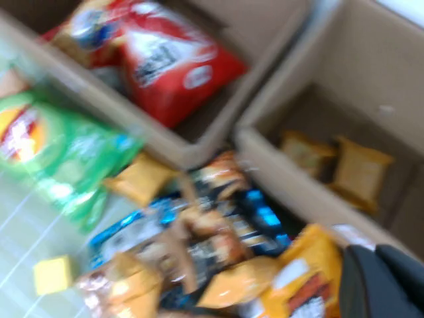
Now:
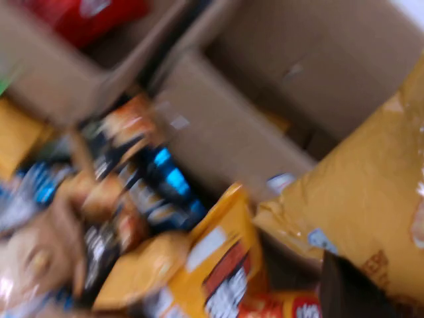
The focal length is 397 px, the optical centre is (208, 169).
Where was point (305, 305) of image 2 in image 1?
out of view
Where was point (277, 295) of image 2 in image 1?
out of view
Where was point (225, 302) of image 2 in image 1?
out of view
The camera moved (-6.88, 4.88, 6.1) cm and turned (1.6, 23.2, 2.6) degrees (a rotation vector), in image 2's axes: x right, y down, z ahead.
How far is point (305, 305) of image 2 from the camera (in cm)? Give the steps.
In image 1: out of view, so can't triangulate
Depth by eye ≈ 35.9 cm
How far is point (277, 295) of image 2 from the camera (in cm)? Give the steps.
In image 1: out of view, so can't triangulate
Depth by eye ≈ 35.2 cm
